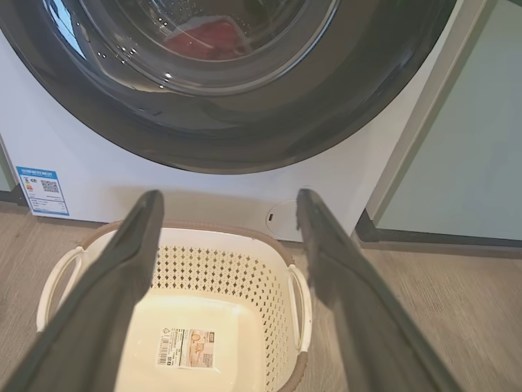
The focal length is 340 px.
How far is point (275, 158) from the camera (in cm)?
44.9
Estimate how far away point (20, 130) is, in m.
0.523
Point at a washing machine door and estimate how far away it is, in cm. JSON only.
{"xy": [354, 79], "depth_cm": 40.7}
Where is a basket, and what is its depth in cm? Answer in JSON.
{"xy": [214, 266], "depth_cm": 55.2}
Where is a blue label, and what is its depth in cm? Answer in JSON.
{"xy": [41, 190], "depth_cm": 60.8}
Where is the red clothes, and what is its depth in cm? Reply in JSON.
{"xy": [208, 38], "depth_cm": 43.9}
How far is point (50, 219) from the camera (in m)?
0.693
